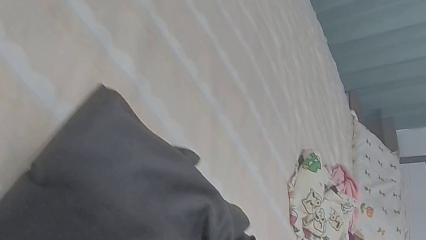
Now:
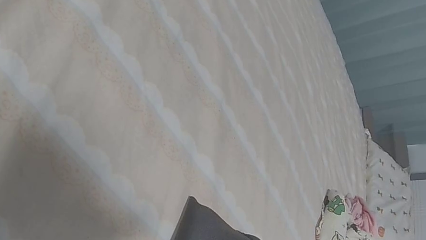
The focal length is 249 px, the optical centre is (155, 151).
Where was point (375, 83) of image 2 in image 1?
[360, 65]
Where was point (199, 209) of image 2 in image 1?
[105, 95]
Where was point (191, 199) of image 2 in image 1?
[98, 88]
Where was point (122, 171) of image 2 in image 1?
[13, 41]
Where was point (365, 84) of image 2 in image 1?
[350, 66]
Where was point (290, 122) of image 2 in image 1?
[249, 61]
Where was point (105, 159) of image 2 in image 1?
out of view
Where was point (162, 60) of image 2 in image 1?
out of view
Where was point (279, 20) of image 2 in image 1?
out of view
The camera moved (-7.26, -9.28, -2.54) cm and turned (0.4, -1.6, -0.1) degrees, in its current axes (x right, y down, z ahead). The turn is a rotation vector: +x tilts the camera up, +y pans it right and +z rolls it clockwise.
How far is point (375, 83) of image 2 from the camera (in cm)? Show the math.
Match in image 1: (360, 65)
Lens distortion: too large to triangulate
Depth: about 121.3 cm
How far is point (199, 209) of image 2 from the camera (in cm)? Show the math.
Match in image 1: (105, 95)
Lens distortion: small
Corrected for the turn = (105, 95) rotated by (-0.4, 1.6, 0.1) degrees = (112, 97)
Shift in y = 97 - 209 = -112 px
Pixels from centre = 97 - 151 = -54 px
Depth = (focal length * move down - pixels from centre * move ahead) / shift = (249 * (-9.28) - (-54) * (-2.54)) / (-112) = (-2310.72 - 137.16) / (-112) = -2447.88 / (-112) = 21.9 cm
